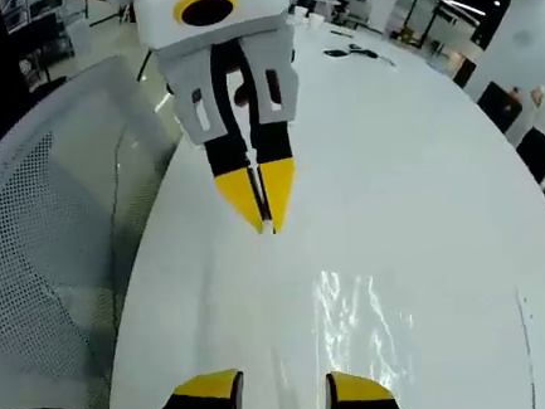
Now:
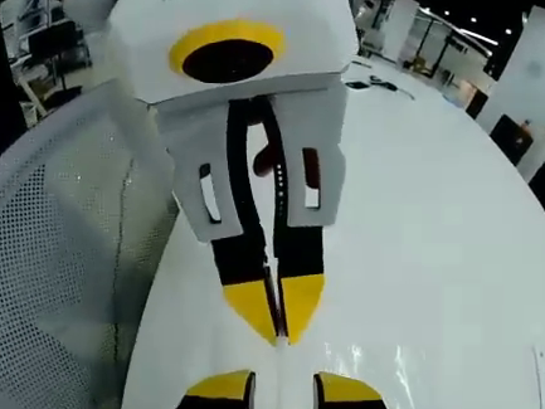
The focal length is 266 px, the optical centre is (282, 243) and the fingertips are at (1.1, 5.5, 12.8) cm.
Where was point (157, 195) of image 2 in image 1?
[146, 159]
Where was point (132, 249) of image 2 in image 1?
[125, 211]
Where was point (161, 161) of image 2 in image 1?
[149, 126]
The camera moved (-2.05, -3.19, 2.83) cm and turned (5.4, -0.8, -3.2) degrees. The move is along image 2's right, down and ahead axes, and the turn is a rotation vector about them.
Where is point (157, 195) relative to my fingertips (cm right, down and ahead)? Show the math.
Match in image 1: (146, 159)
Lens distortion: too large to triangulate
Depth: about 27.4 cm
Right of the camera: about -14.1 cm
Down from the camera: about -5.4 cm
From the fingertips = (right, down, depth) - fingertips = (-14.1, -5.4, 27.4) - (1.1, 5.5, 12.8) = (-15.2, -10.9, 14.6) cm
Between the fingers? no
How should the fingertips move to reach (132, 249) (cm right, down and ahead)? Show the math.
Match in image 1: (125, 211)
Lens distortion: too large to triangulate
Depth: about 23.5 cm
Right of the camera: about -14.9 cm
Down from the camera: about 0.6 cm
From the fingertips = (right, down, depth) - fingertips = (-14.9, 0.6, 23.5) - (1.1, 5.5, 12.8) = (-16.0, -4.9, 10.7) cm
Between the fingers? no
